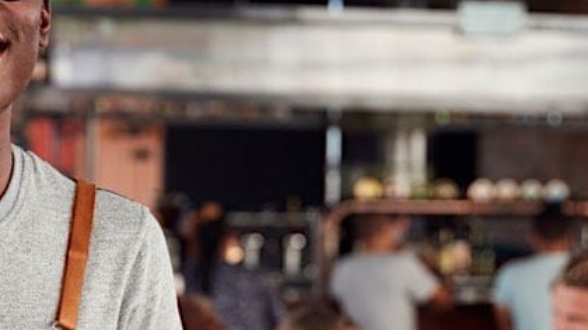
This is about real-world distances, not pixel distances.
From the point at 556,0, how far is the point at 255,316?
7.45 metres

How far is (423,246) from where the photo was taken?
10.2 meters

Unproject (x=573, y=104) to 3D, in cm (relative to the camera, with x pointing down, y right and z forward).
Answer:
(-35, 159, 965)

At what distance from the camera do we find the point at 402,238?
9640 mm

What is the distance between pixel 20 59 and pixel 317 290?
289 inches

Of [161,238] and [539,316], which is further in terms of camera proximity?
[539,316]

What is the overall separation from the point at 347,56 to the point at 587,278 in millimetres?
4913

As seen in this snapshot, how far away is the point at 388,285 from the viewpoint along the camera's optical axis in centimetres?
799

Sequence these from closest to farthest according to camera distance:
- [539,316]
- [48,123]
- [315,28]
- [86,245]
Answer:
[86,245] → [539,316] → [315,28] → [48,123]

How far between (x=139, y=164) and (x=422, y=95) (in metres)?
5.21

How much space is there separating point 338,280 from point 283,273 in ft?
7.96

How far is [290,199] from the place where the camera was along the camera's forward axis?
15253 mm

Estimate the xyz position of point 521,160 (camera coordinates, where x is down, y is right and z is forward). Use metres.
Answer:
(-0.04, 2.09, 15.45)

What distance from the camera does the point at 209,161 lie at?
50.1 feet

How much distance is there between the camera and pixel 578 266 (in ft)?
15.5

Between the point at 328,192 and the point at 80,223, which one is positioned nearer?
the point at 80,223

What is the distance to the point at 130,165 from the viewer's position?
1420 centimetres

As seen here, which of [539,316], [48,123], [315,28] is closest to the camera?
[539,316]

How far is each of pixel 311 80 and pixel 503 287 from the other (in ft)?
6.68

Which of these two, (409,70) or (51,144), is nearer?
(409,70)

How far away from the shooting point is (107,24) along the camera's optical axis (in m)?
9.03

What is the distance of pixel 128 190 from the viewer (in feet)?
45.7

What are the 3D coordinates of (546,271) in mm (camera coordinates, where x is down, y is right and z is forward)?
(498, 1170, 7782)
